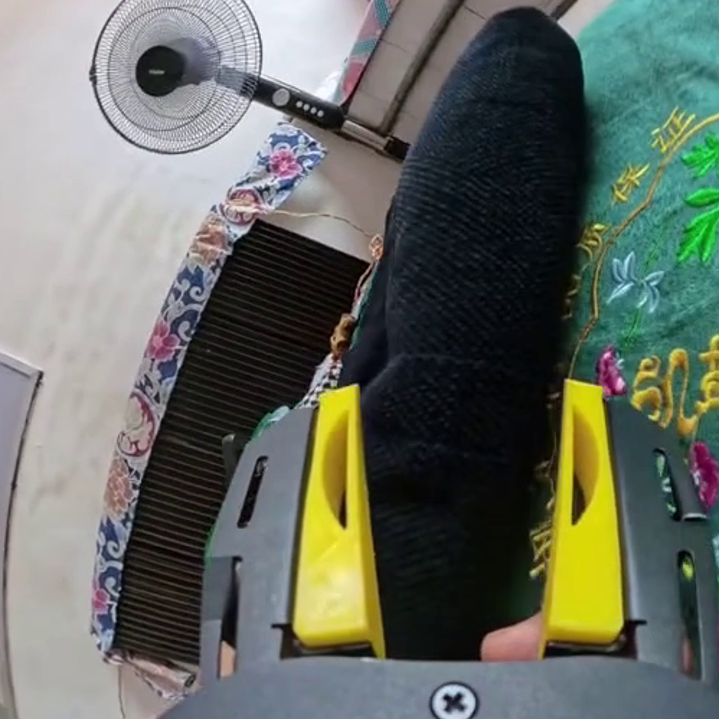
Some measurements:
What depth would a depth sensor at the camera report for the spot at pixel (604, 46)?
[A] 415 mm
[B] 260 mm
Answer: [B]
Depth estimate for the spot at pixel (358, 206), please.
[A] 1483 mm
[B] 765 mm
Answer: [A]
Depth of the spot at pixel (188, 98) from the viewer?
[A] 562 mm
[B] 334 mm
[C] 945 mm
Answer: [C]
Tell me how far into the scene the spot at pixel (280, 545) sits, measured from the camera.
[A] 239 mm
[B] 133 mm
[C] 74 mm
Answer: [C]
